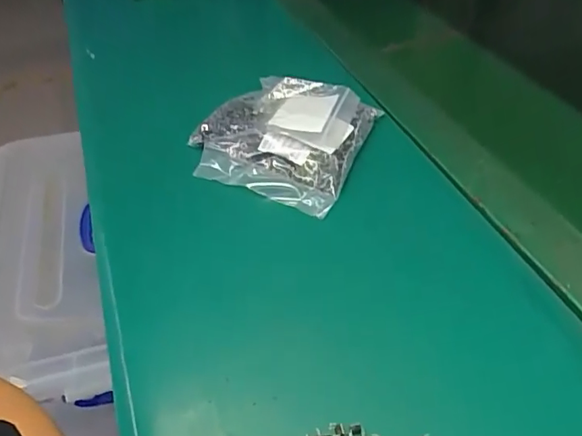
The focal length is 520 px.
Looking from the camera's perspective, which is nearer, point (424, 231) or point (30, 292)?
point (424, 231)

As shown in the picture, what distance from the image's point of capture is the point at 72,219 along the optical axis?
0.919 meters

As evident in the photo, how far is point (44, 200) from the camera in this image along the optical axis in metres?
0.949

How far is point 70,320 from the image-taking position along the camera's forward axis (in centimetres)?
78.1

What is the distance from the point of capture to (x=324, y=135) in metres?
0.454

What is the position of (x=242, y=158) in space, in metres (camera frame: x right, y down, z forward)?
(-0.043, -0.054, 0.465)

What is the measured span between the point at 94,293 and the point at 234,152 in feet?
1.691

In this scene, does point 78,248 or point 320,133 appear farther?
point 78,248

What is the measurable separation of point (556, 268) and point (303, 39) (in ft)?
1.198

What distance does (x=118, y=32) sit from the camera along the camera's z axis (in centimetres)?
78.9

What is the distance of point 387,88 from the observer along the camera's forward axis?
0.824 metres

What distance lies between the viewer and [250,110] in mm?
494

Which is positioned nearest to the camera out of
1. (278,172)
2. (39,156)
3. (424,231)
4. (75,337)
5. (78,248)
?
(424,231)

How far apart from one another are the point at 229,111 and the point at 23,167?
2.157ft

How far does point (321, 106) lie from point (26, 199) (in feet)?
2.339

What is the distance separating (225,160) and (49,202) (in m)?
0.613

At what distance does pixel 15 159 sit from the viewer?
3.286ft

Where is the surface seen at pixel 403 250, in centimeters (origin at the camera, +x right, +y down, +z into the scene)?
(8.9, 2.6, 41.0)

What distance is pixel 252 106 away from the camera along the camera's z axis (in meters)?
0.494

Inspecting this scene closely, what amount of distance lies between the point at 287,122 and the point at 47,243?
60.0cm

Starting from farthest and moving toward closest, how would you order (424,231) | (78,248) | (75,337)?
(78,248)
(75,337)
(424,231)

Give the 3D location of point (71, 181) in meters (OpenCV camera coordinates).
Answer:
(-0.397, -0.065, 0.940)
